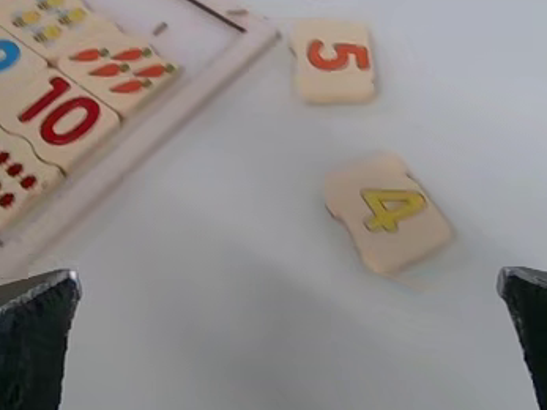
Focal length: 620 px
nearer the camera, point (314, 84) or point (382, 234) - Point (382, 234)
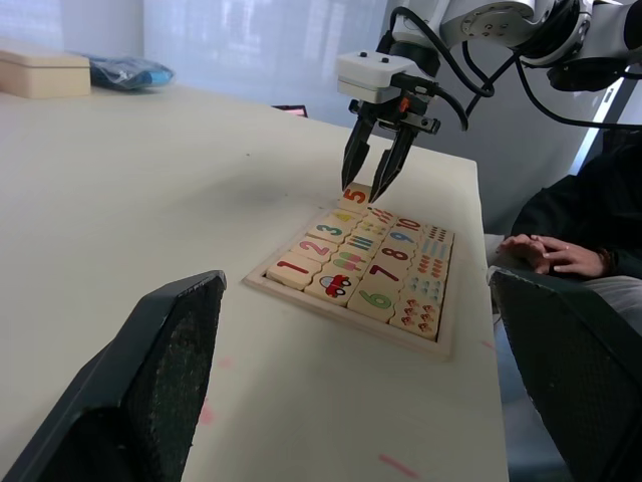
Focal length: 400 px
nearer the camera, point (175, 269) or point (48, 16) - Point (175, 269)
